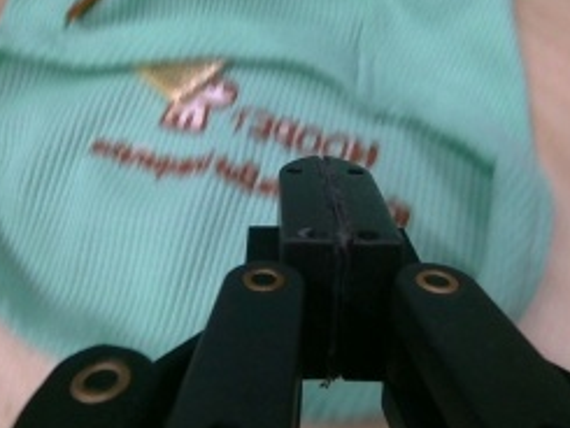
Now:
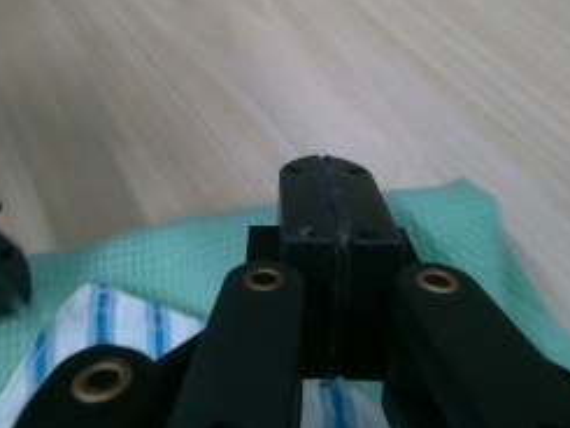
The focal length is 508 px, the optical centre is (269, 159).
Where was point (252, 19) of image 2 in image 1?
out of view
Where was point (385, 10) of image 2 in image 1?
out of view
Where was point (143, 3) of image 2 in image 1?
out of view
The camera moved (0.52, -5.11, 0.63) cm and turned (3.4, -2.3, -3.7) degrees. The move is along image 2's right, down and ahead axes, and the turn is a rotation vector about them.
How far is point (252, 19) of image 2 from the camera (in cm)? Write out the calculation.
Same point in image 1: out of view, so can't triangulate
Depth ≈ 20.9 cm
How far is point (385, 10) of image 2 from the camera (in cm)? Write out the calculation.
Same point in image 1: out of view, so can't triangulate
Depth ≈ 20.2 cm
